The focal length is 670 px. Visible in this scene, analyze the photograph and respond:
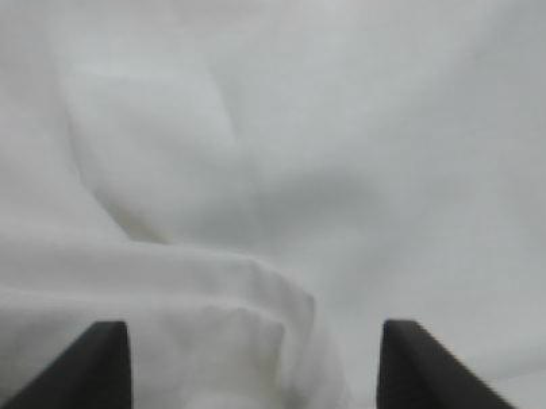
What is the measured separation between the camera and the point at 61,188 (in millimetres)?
178

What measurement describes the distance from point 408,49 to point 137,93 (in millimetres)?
76

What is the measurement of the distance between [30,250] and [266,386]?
7.5cm

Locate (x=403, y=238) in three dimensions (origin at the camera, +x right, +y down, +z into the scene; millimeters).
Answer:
(37, 10, 190)

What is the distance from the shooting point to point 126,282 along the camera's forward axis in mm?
180

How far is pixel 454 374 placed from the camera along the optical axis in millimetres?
97

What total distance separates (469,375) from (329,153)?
96mm

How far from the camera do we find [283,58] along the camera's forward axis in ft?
0.594

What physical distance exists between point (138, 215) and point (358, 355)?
74 millimetres

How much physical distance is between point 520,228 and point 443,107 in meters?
0.042

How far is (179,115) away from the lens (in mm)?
181

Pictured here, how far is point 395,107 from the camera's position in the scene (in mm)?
185

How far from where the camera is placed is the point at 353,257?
7.46 inches

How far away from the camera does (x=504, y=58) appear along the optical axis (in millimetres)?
188

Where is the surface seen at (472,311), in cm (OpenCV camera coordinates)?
(5.7, 3.1, 19.5)

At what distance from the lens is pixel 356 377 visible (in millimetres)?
192

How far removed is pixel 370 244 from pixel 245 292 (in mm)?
38

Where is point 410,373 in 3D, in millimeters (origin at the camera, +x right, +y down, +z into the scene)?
(20, 25, 101)
